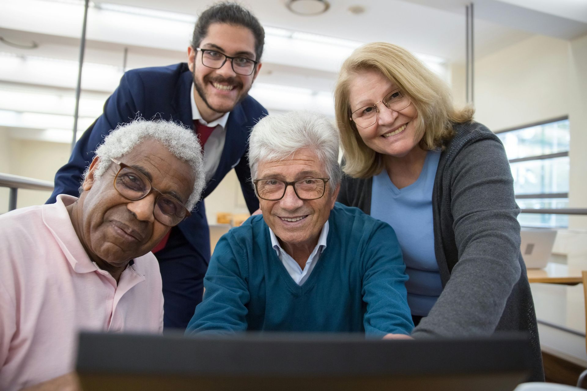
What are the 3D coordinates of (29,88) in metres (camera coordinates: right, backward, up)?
(-4.80, -7.16, 1.94)

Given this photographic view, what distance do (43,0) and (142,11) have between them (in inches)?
48.3

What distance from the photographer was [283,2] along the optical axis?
5008 millimetres

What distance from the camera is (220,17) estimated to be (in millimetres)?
1690

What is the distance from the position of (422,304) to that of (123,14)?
580cm

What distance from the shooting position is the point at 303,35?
595 centimetres

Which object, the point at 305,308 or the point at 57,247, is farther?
the point at 305,308

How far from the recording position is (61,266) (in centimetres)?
87

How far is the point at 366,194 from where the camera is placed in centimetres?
155

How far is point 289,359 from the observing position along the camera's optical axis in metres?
0.32

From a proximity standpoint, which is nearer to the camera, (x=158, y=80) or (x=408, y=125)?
(x=408, y=125)

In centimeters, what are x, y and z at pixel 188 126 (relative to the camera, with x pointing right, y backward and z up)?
(-45, -168, 29)

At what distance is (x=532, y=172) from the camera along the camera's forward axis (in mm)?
6316

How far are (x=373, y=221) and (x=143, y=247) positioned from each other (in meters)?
0.72

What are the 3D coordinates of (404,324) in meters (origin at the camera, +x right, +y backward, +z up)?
(0.28, -1.01, -0.33)

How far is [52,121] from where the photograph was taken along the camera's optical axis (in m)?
7.26

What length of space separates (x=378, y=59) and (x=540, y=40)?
6.12m

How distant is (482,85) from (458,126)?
653 centimetres

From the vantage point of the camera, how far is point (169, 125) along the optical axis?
1126mm

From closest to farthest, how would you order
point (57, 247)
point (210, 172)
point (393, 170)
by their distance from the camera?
1. point (57, 247)
2. point (393, 170)
3. point (210, 172)

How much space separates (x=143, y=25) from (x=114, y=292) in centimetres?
557

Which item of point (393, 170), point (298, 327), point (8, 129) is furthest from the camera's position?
point (8, 129)
